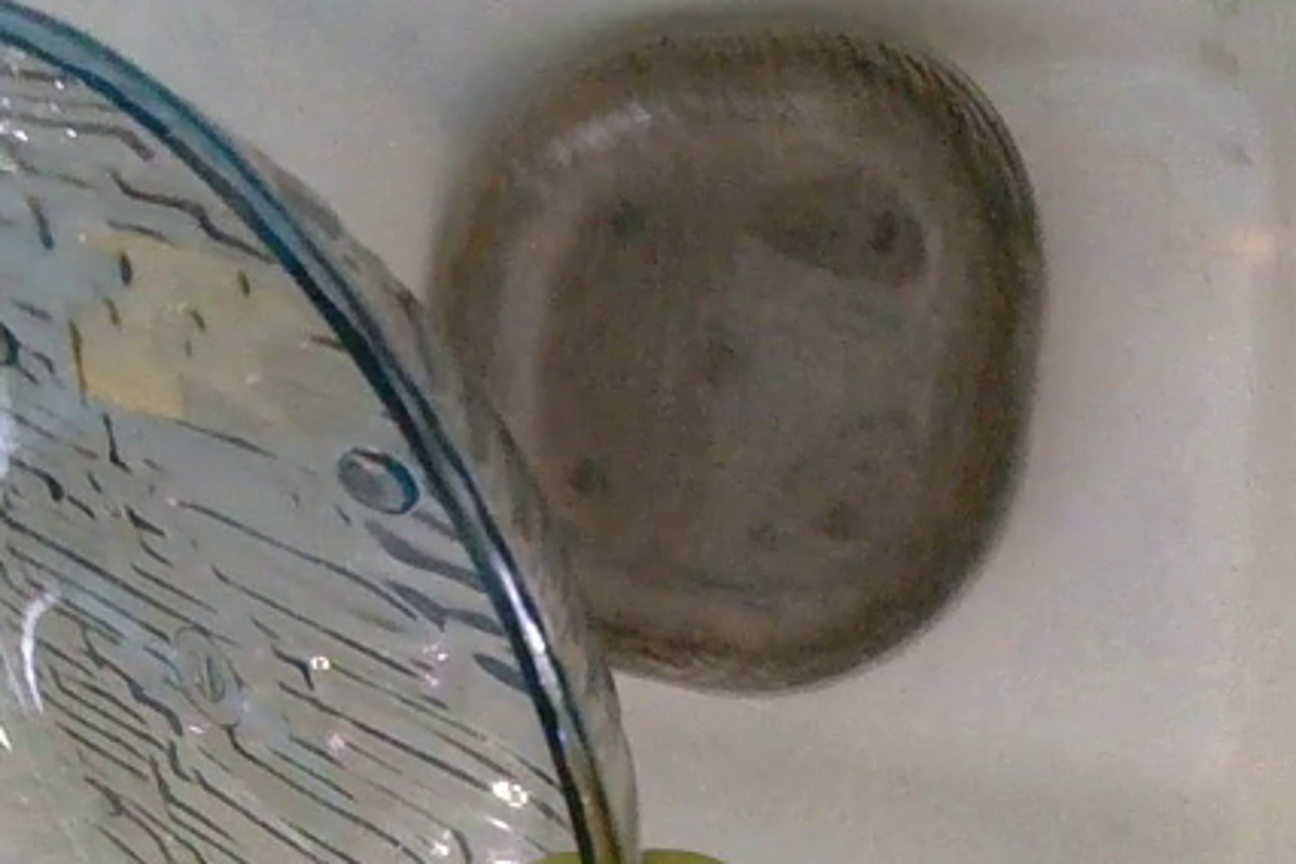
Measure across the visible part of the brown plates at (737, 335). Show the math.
Actual span: about 15.2 cm
Opposite edges: (737, 25), (737, 689)
Span in the image = 689 - 25 = 664 px
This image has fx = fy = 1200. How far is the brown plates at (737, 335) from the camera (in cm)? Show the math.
Distance = focal length * actual span / span in the image = 1200 * 15.2 / 664 = 27.5 cm
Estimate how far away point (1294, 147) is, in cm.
25.1
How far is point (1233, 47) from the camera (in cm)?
24.4
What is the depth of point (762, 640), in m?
0.277
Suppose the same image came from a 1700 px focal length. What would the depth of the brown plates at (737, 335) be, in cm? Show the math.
Distance = focal length * actual span / span in the image = 1700 * 15.2 / 664 = 38.9 cm
